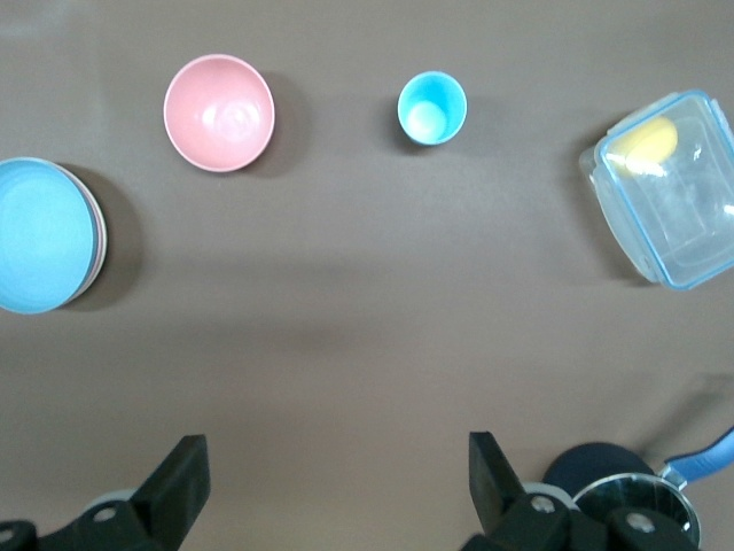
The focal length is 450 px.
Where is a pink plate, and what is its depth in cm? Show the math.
Location: (218, 106)
Opposite edges: (219, 54), (219, 171)
Apparent size = 171 - 54 = 117 px
Physical size ~ 13.6 cm
Distance = focal length * physical size / apparent size = 450 * 13.6 / 117 = 52.3 cm
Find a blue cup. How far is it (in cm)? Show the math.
Location: (431, 102)
Opposite edges: (432, 71), (432, 145)
Apparent size = 145 - 71 = 74 px
Physical size ~ 9.2 cm
Distance = focal length * physical size / apparent size = 450 * 9.2 / 74 = 55.9 cm
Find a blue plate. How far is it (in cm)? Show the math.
Location: (49, 238)
Opposite edges: (49, 163), (49, 310)
Apparent size = 310 - 163 = 147 px
Physical size ~ 18.8 cm
Distance = focal length * physical size / apparent size = 450 * 18.8 / 147 = 57.6 cm
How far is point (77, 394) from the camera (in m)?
0.639
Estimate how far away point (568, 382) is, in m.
0.607
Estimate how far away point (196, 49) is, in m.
0.569
